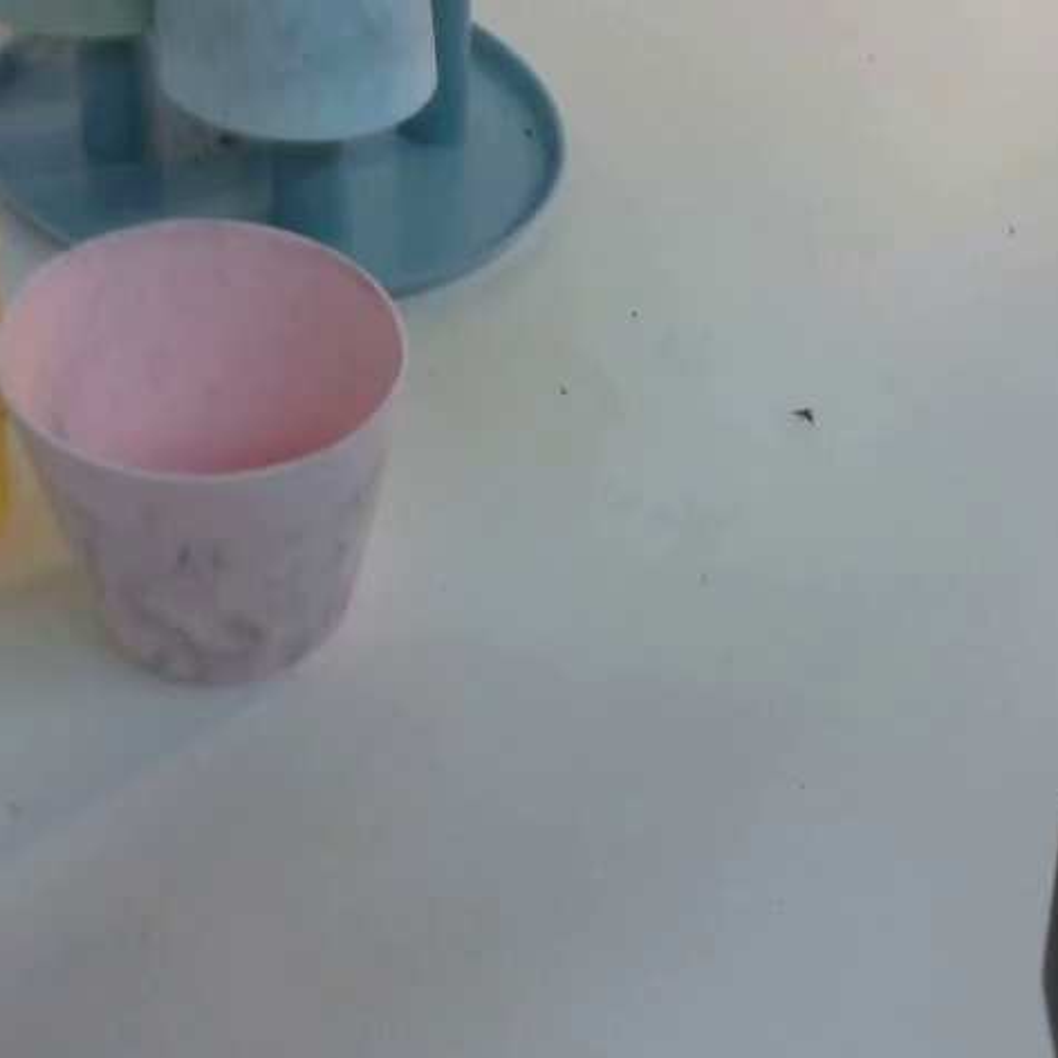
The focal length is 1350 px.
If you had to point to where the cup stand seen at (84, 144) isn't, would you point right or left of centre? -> right
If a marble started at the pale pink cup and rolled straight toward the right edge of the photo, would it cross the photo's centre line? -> yes
